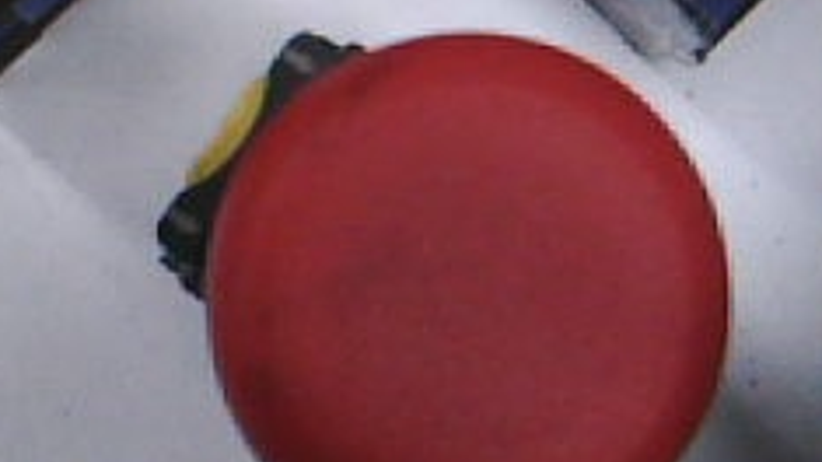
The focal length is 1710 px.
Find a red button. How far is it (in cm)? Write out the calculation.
Pixel: (463, 285)
Edges: (208, 299), (725, 299)
Size in the image = 725 - 208 = 517 px
Actual size ≈ 3.7 cm
Distance from the camera = focal length * actual size / size in the image = 1710 * 3.7 / 517 = 12.2 cm
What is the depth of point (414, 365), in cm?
12.1
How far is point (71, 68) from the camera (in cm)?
19.4
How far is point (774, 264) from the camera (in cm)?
20.3
